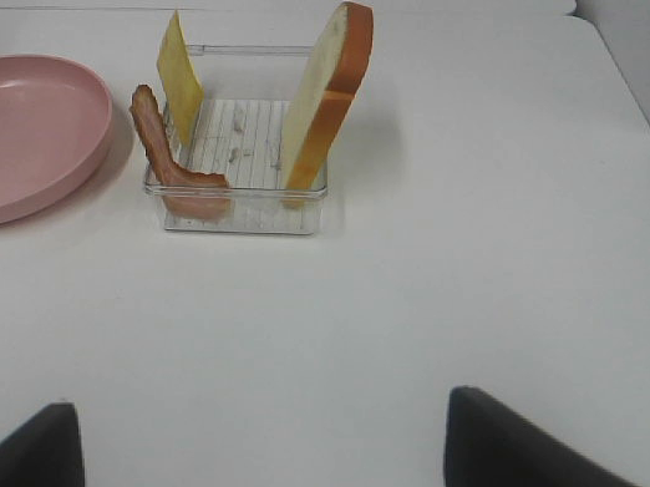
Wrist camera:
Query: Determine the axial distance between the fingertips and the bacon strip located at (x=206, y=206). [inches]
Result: 13.4 in.
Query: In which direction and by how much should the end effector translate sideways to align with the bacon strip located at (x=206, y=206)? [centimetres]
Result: Left by 2.8 cm.
